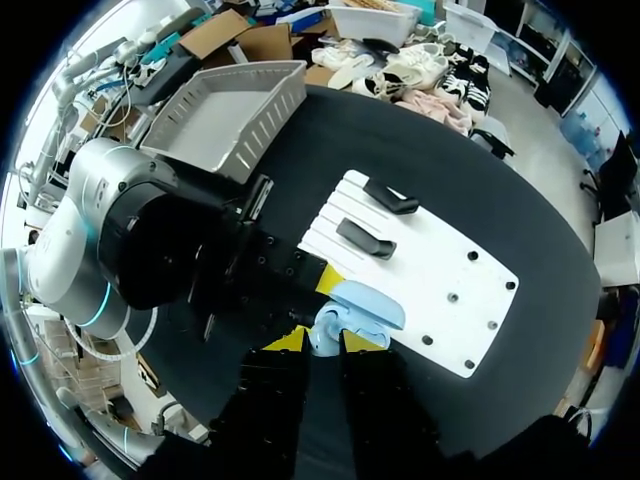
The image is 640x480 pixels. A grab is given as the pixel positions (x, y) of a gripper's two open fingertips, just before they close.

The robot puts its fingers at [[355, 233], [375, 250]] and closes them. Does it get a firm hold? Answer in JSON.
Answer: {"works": false, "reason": "too_narrow"}

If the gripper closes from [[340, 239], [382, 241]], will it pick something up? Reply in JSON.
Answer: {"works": false, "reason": "too_narrow"}

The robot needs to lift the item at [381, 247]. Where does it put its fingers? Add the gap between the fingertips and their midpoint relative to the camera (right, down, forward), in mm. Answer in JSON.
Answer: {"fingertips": [[356, 257], [373, 227]], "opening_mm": 42, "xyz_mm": [48, -10, 246]}

